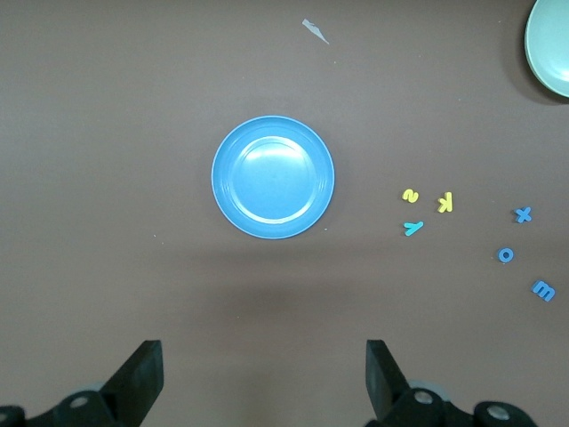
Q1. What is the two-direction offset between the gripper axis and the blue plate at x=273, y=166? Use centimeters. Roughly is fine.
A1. 1 left; 11 up

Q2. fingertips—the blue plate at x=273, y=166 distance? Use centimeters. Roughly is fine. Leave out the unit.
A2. 43

